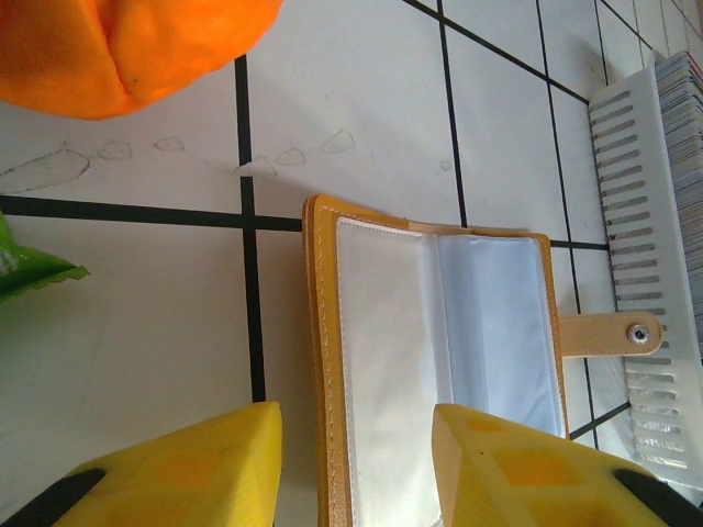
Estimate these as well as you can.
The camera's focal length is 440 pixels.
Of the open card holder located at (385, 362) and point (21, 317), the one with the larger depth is the open card holder located at (385, 362).
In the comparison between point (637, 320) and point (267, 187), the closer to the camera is point (267, 187).
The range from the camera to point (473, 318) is 16.4 cm.
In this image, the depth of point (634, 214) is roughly 26.4 cm.
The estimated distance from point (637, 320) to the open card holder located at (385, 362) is 15.4 cm.
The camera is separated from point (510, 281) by 18.4 cm.
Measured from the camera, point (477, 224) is 19.0 cm away.
